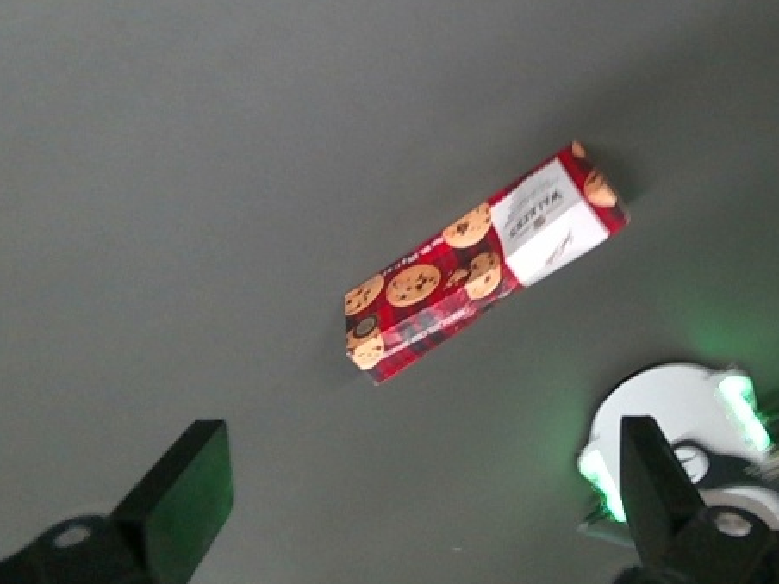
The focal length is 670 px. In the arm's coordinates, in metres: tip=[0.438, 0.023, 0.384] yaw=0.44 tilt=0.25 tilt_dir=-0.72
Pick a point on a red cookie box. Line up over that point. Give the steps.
Red cookie box: pixel (560, 209)
Spot straight below the gripper: (399, 85)
Offset right in the picture ~ 0.114 m
Offset up in the picture ~ -0.079 m
Picture right, in the arm's axes = (cos(yaw), sin(yaw)) = (cos(0.44), sin(0.44)) = (0.905, 0.426)
Picture up, in the arm's axes = (-sin(yaw), cos(yaw)) = (-0.426, 0.905)
Move = offset right * picture right + offset up * picture up = 0.114 * (0.905, 0.426) + (-0.079) * (-0.426, 0.905) = (0.137, -0.023) m
New position = tip + move = (0.438, 0.023) + (0.137, -0.023) = (0.575, 0.000) m
Length of the move = sqrt(0.137**2 + (-0.023)**2) = 0.139 m
Lined up before the move (within 0.02 m)? 0.139 >= 0.02, so no
